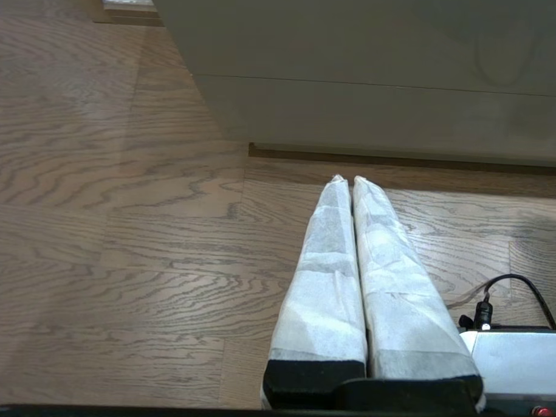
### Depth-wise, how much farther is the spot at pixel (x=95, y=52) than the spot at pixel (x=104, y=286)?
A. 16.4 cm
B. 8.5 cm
A

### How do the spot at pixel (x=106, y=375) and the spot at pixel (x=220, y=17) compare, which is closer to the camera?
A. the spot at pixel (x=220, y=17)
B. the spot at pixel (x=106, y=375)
A

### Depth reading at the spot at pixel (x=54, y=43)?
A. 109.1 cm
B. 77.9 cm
A

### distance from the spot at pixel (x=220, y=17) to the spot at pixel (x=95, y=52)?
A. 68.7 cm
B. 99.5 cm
A

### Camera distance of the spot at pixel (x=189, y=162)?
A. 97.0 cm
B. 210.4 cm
A

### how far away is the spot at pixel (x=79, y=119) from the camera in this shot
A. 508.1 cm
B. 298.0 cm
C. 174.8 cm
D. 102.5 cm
D

